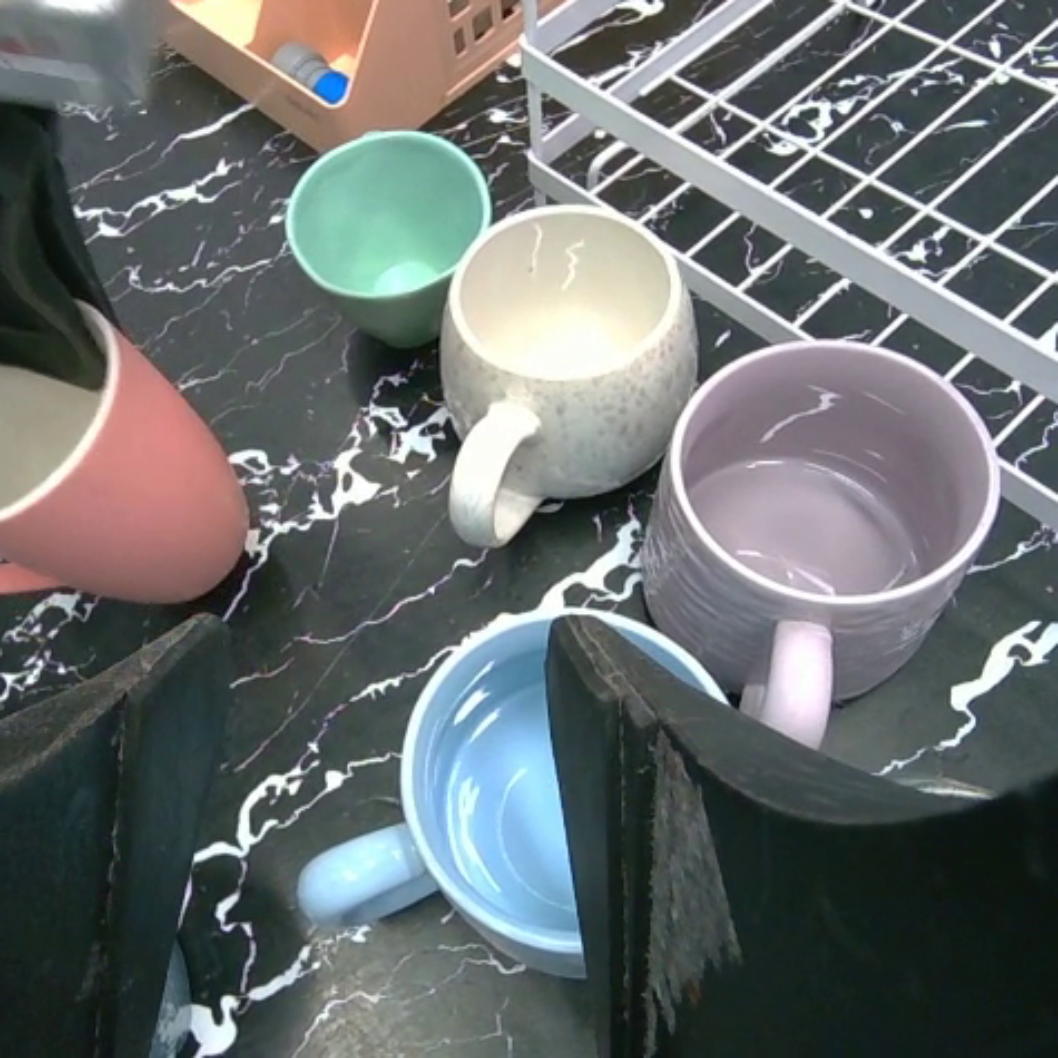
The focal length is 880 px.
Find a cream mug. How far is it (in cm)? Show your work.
Position in the image: (571, 332)
Edge pixels: (559, 207), (578, 496)
Size in pixels = √((578 − 559)² + (496 − 207)²) = 290 px
Actual size ≈ 10.4 cm
Depth = focal length × actual size ÷ size in pixels = 880 × 10.4 ÷ 290 = 31.6 cm
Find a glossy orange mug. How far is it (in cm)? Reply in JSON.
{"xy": [105, 491], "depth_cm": 26.4}
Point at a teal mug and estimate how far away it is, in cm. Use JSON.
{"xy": [386, 212], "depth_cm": 40.8}
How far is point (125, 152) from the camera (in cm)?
50.7
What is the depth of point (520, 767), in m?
0.259
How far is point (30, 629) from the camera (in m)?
0.377
